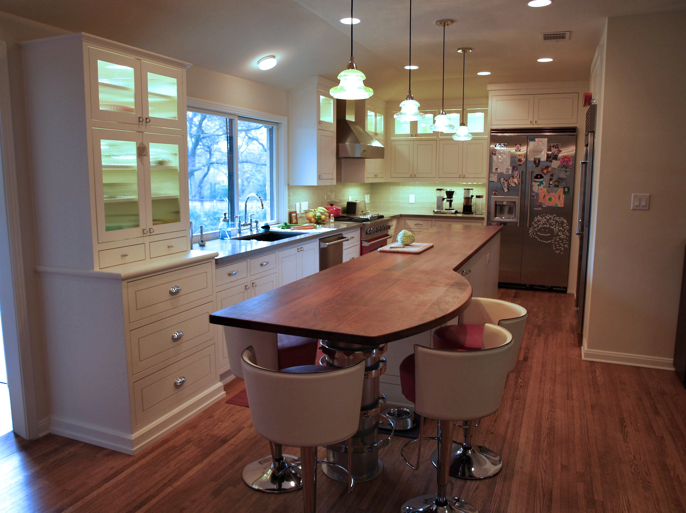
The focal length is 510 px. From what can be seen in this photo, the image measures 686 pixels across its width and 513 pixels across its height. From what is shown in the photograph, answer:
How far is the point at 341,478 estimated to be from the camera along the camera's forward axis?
2447mm

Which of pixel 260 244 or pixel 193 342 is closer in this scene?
pixel 193 342

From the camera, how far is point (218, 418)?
3.09 meters

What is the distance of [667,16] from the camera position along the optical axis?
365cm

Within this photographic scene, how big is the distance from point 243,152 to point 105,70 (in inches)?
90.1

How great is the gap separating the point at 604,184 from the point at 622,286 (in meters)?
0.81

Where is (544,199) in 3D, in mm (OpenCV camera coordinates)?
(2481, -699, 6254)

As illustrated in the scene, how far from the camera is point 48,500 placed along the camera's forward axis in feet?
7.48

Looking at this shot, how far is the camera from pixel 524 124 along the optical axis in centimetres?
635

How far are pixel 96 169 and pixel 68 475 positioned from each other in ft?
4.94

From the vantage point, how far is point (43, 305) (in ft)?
9.24

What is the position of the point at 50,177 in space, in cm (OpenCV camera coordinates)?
(-151, -41, 264)

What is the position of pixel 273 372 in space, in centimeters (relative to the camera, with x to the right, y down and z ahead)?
(-23, 38, 169)

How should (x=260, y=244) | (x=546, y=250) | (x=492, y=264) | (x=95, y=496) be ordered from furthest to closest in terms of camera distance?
1. (x=546, y=250)
2. (x=492, y=264)
3. (x=260, y=244)
4. (x=95, y=496)

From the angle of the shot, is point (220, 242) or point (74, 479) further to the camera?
point (220, 242)

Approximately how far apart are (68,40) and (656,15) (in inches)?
152

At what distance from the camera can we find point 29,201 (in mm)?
2713

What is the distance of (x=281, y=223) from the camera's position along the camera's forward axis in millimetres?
5441

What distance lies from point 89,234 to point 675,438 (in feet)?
10.9

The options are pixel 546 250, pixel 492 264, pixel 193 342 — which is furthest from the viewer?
pixel 546 250

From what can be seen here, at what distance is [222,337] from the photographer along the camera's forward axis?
134 inches

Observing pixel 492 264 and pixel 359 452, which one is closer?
pixel 359 452

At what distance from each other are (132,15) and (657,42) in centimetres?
360
